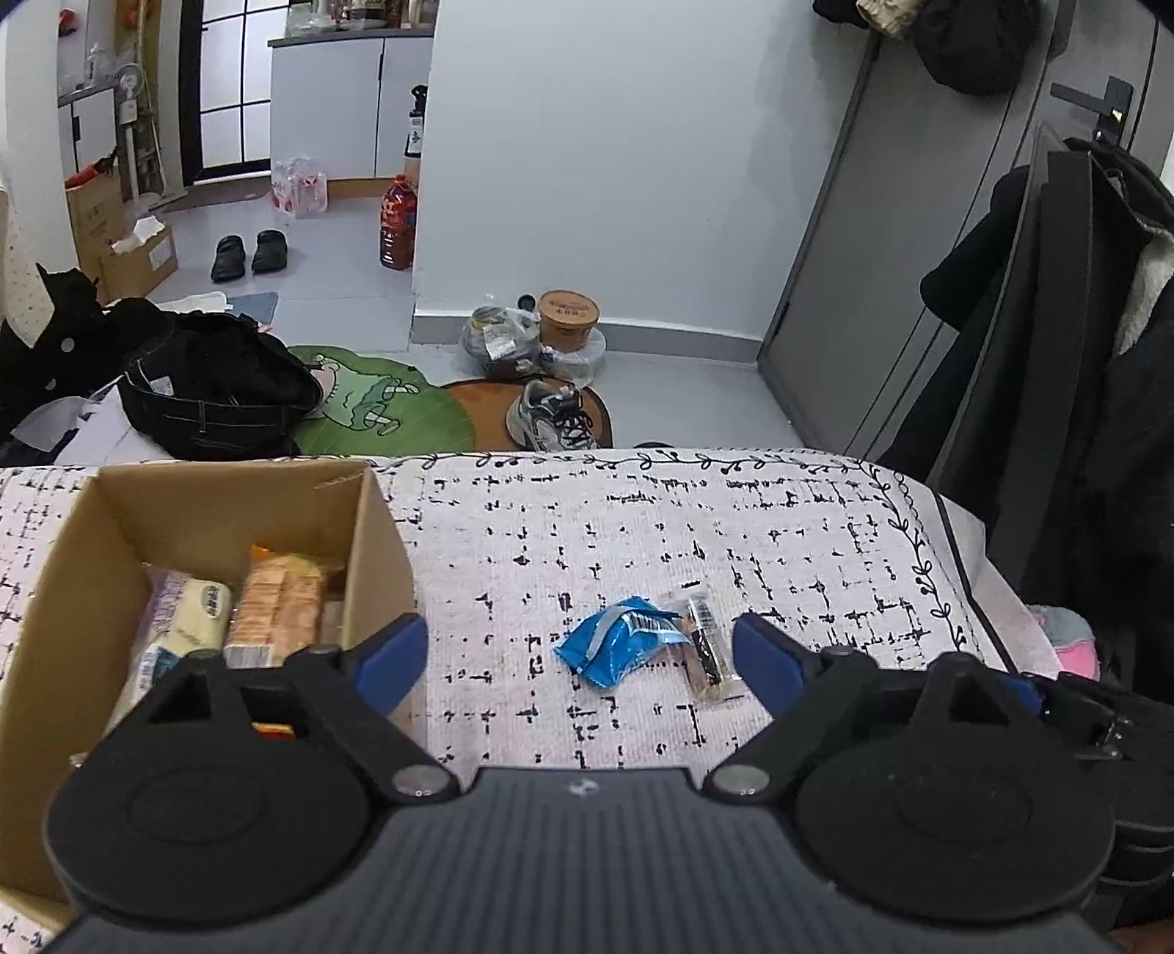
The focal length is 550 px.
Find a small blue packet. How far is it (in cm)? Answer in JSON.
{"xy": [625, 634], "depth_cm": 24.7}
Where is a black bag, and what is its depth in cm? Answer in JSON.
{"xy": [218, 389], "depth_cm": 78.4}
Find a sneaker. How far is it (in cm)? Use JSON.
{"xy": [548, 419], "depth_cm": 94.9}
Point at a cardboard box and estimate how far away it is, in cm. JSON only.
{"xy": [197, 518], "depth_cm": 20.9}
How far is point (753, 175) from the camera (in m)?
1.060
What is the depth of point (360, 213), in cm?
177.4
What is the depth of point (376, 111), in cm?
169.7
